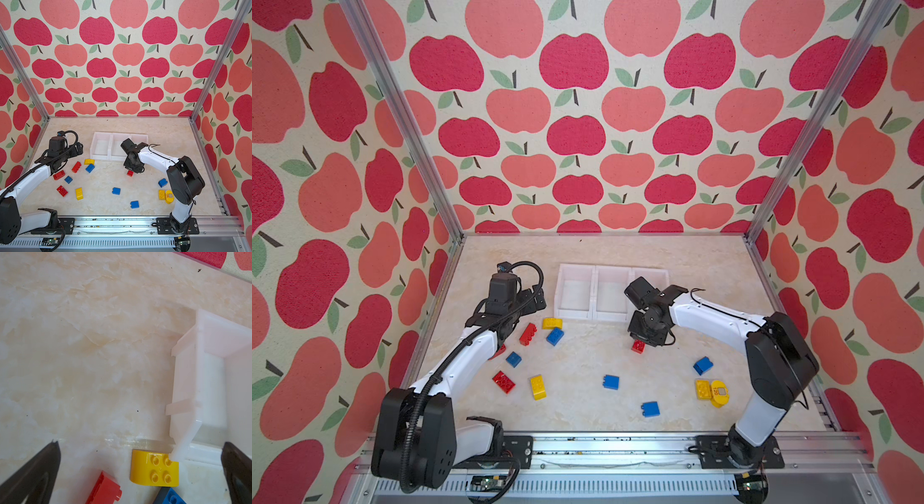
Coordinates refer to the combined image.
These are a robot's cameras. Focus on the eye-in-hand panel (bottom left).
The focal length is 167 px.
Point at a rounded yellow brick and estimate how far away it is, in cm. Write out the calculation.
Position in the image: (154, 467)
Edges: (130, 466), (178, 470)
Apparent size = sqrt((178 - 130)**2 + (470 - 466)**2) = 48 px
Actual size ~ 5.9 cm
Depth = focal length * actual size / apparent size = 167 * 5.9 / 48 = 20.5 cm
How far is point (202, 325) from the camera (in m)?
0.223
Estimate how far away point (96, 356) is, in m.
0.247
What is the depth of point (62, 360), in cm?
23.1
